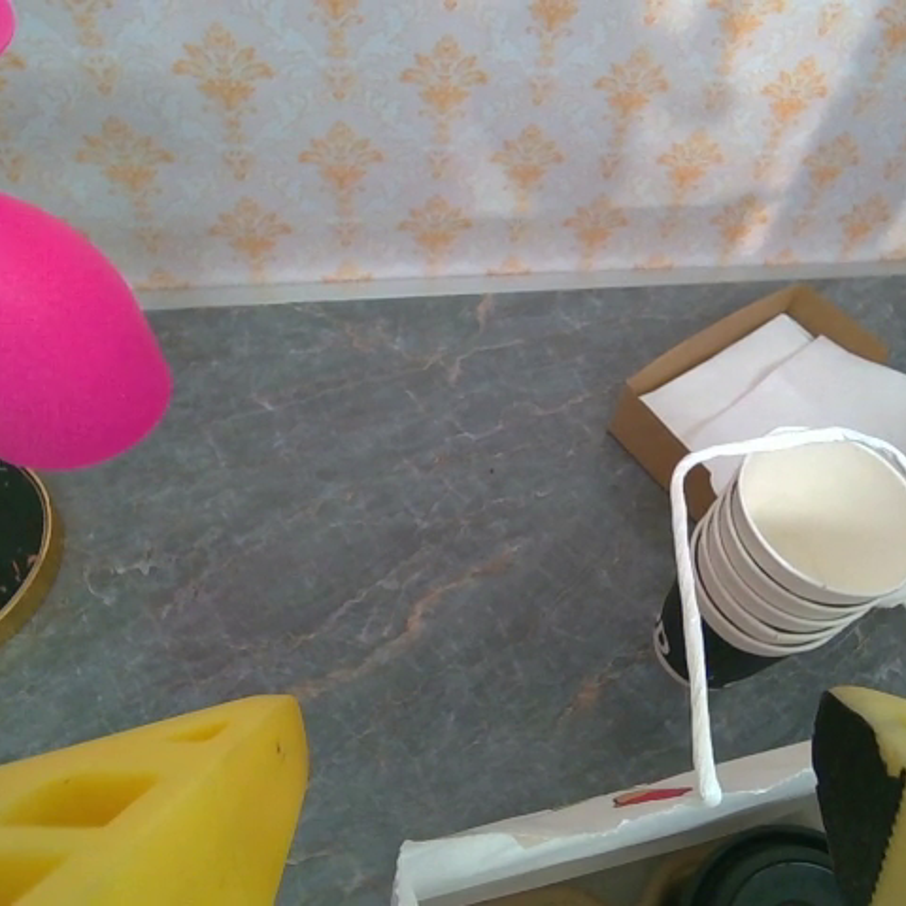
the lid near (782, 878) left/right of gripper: Right
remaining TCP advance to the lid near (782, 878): 4.3 in
